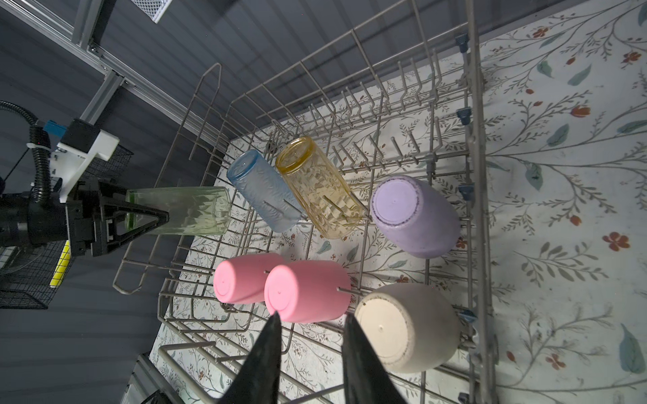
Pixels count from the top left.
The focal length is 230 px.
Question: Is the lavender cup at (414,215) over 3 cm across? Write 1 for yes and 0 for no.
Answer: 1

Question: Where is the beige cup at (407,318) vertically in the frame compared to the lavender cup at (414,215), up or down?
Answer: Down

